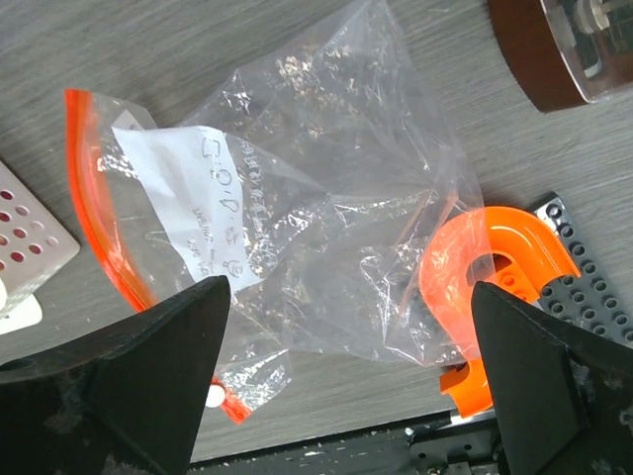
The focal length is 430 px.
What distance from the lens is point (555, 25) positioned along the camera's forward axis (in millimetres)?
185

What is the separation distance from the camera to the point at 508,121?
0.264m

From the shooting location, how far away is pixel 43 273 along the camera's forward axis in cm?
32.4

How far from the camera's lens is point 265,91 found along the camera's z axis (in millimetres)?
290

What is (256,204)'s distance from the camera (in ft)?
0.827

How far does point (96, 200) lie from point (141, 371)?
224 mm

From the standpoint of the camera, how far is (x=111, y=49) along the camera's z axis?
0.991 ft

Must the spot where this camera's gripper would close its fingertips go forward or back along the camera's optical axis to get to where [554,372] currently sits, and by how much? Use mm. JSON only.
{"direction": "back", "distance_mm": 65}

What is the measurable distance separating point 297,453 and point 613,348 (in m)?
0.375

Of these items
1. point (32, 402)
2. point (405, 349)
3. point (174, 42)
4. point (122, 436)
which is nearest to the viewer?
point (32, 402)

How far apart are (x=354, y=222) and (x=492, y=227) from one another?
9.0 centimetres

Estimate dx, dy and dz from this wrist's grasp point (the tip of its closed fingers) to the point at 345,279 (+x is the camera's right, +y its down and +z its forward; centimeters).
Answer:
(1.1, 1.3, 15.5)

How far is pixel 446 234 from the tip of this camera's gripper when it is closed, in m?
0.143

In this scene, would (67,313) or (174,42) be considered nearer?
(174,42)

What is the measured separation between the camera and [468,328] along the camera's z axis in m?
0.287

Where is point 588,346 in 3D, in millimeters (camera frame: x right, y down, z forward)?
(55, 22, 81)

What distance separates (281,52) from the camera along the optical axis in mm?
280

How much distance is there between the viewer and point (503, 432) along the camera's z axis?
11.4cm

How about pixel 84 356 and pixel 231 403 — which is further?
pixel 231 403

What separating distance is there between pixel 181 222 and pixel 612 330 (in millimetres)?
300

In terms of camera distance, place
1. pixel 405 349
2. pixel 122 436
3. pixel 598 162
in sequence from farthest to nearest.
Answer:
pixel 405 349 → pixel 598 162 → pixel 122 436

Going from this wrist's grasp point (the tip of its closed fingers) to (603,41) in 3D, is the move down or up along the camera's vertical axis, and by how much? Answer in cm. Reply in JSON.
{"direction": "up", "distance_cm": 10.2}

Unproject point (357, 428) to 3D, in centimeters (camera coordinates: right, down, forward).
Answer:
(3.7, 17.0, 37.5)

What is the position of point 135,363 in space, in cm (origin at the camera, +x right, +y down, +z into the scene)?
(-3.7, 2.6, 9.3)

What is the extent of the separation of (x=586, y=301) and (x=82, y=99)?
1.143ft

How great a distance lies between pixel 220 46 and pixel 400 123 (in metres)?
0.128
